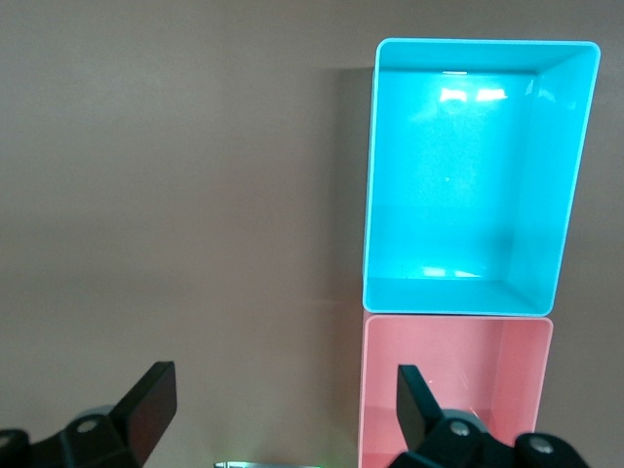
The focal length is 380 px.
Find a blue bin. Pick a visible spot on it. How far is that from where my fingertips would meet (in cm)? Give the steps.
Where the fingertips would meet: at (289, 372), depth ≈ 16.4 cm
Blue bin: at (480, 122), depth ≈ 51.8 cm
Ahead = object depth − fingertip depth = 51.8 − 16.4 = 35.4 cm
Right of the fingertips ≈ 24.0 cm
Down from the fingertips ≈ -21.6 cm
Total distance = √(ahead² + right² + down²) = √(35.4² + 24.0² + (-21.6)²) = 47.9 cm
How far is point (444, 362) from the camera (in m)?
0.602
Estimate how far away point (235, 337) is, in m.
0.602
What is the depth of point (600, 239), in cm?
55.2
